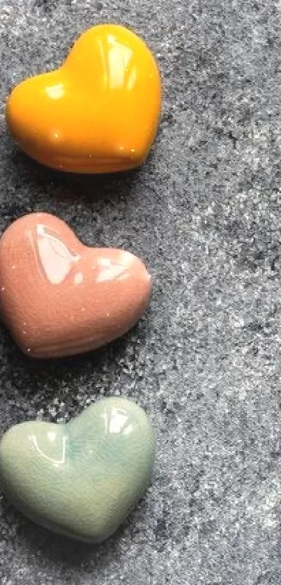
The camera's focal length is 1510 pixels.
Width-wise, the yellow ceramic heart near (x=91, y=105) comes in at 4 cm.
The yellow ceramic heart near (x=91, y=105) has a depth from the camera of 36 cm.
